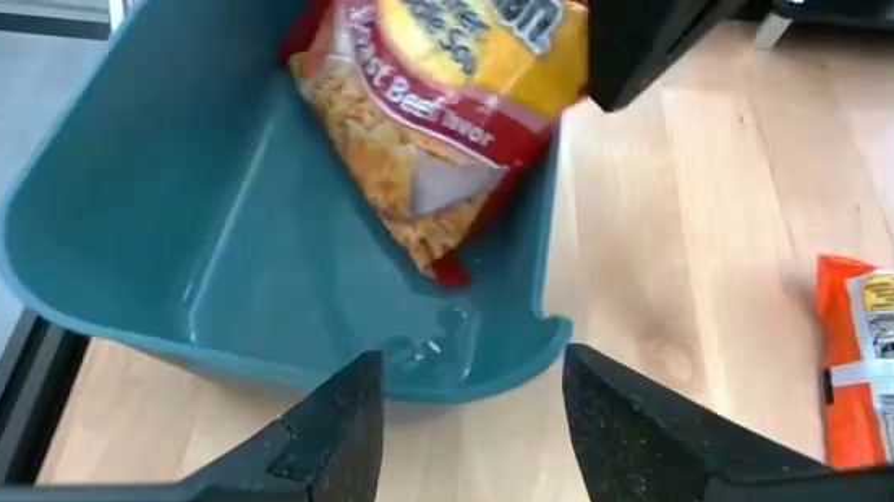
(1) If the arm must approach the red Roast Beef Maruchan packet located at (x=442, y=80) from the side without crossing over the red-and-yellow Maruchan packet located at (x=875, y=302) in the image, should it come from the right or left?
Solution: Left.
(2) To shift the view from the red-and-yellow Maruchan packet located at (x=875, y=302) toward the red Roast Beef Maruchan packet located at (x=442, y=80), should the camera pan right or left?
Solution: Left.
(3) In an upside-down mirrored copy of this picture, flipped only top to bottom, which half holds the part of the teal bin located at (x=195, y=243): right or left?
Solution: Left.
